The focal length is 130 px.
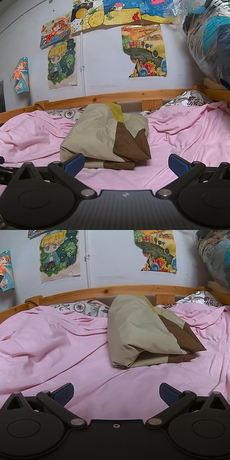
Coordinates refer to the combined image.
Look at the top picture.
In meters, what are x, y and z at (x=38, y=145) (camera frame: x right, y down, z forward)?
(-0.324, 0.121, 0.474)

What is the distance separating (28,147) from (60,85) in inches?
21.56

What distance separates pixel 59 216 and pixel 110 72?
81.6 centimetres

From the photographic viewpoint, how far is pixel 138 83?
772mm

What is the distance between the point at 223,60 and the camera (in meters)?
0.270

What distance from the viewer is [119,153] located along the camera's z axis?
1.101 feet

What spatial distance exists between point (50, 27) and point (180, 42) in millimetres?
996

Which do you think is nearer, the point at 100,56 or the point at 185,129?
the point at 185,129

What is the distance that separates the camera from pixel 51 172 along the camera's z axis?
0.073m

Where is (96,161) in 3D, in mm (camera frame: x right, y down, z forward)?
(-56, 131, 352)

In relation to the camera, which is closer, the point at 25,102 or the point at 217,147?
the point at 217,147

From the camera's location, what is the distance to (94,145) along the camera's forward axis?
0.341m

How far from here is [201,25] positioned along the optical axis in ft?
1.207

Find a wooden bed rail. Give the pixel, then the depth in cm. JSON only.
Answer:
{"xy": [125, 96], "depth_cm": 73.0}

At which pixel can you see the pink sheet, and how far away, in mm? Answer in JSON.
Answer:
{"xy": [204, 141], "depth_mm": 313}

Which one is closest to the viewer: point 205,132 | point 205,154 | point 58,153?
point 205,154

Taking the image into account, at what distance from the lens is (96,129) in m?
0.406

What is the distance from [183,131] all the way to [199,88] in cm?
37.2

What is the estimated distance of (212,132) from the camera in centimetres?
32.9
